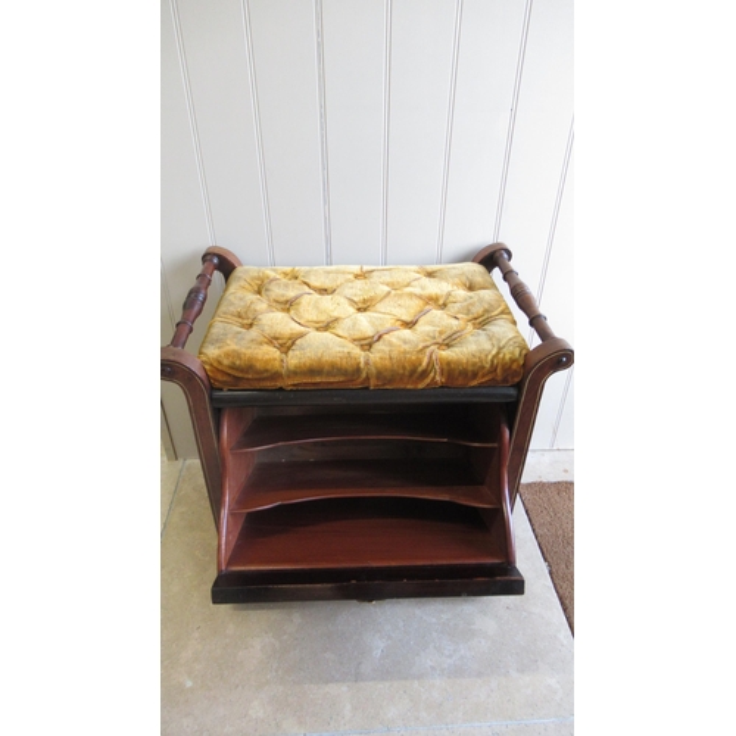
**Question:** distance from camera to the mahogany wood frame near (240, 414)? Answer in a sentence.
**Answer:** The distance between the lens and the mahogany wood frame near (240, 414) is 1.30m.

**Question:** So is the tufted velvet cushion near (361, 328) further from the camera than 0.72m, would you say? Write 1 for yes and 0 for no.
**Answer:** 1

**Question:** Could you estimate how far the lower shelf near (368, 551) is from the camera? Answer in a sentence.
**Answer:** The estimated depth of the lower shelf near (368, 551) from the camera is 1.27m.

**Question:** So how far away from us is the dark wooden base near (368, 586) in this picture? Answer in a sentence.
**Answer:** From the viewpoint of this photo, the dark wooden base near (368, 586) is 1.24m away.

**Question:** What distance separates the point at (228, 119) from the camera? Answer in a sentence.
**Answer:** Judging by eye, the point at (228, 119) is 1.31m from the camera.

